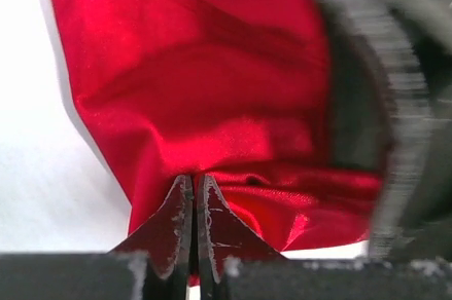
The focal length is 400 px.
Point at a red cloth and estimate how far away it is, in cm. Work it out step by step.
Location: (195, 42)
Edge pixels: (72, 88), (326, 40)
Size in the image = sqrt((326 - 72)^2 + (88 - 40)^2) = 258 px
Actual size: about 11.6 cm
Distance from the camera = focal length * actual size / size in the image = 400 * 11.6 / 258 = 18.0 cm
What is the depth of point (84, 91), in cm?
15.8
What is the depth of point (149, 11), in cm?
16.6
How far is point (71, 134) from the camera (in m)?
0.16
